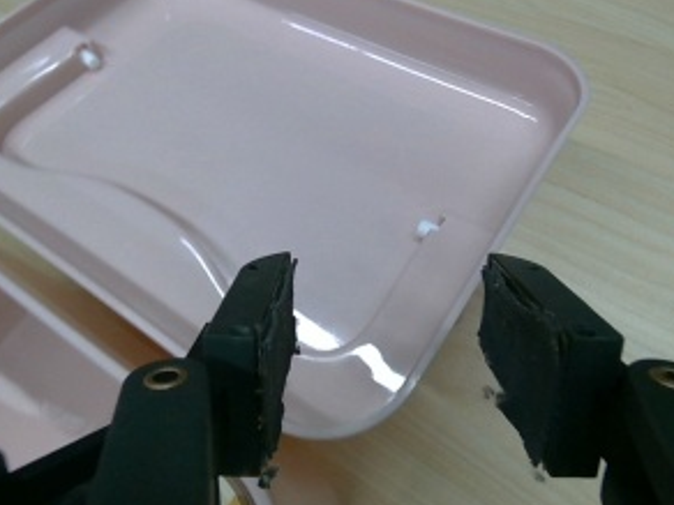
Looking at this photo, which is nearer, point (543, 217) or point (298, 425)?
point (298, 425)

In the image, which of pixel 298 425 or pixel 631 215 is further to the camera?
pixel 631 215

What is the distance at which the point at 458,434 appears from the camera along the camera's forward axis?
0.222 meters

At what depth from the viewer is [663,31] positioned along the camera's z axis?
294 millimetres

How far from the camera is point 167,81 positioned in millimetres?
212

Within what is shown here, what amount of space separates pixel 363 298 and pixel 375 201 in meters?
0.037

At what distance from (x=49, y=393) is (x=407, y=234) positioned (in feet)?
0.680

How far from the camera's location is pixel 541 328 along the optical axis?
0.076 m

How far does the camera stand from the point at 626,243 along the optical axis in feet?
0.806

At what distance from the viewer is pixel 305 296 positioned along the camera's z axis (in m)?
0.157

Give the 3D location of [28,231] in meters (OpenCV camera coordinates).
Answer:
(-0.097, -0.006, 0.159)

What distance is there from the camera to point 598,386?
0.232ft

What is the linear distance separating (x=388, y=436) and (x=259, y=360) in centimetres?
17.2

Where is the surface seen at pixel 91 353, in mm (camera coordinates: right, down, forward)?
(-61, 25, 125)

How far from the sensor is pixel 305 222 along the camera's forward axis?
0.172 metres

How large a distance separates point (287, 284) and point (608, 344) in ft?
0.169

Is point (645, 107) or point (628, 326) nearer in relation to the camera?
point (628, 326)

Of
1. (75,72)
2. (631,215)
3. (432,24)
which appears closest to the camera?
(432,24)

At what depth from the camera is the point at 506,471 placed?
0.213 metres

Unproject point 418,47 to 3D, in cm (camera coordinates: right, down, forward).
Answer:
(3.3, -8.1, 19.9)

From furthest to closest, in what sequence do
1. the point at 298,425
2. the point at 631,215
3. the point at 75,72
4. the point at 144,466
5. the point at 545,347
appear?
the point at 631,215
the point at 75,72
the point at 298,425
the point at 545,347
the point at 144,466

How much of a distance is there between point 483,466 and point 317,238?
129 mm

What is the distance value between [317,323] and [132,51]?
0.513ft
